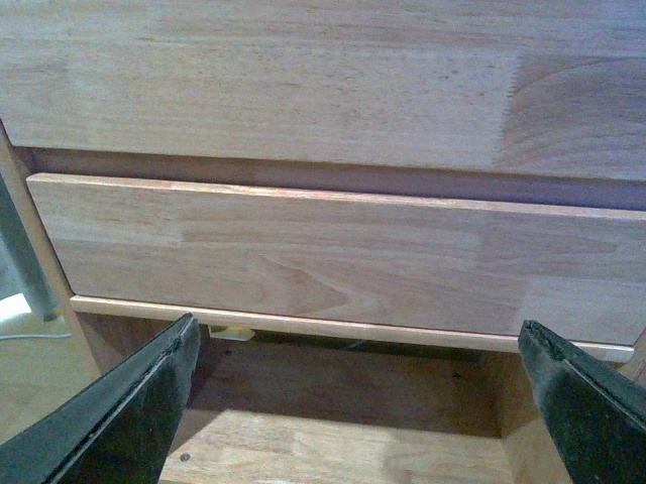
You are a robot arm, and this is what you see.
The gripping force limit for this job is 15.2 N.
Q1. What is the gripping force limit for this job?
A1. 15.2 N

Q2. Pick the farther one: the point at (248,186) or the point at (76,309).
A2. My answer is the point at (76,309).

Q3. Estimate the distance from the camera to the shelf at (304,253). Report lengths in centimeters.
A3. Looks like 35.0 cm.

Q4. Which is closer to where the photo was taken from, the point at (332,238) or the point at (556,429)?
A4. The point at (556,429) is in front.

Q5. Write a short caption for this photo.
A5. A gripper's two dark fingers reach toward a piece of furniture with a gap below its middle panel.

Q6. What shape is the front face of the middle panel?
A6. A long rectangle

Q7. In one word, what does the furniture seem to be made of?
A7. Wood

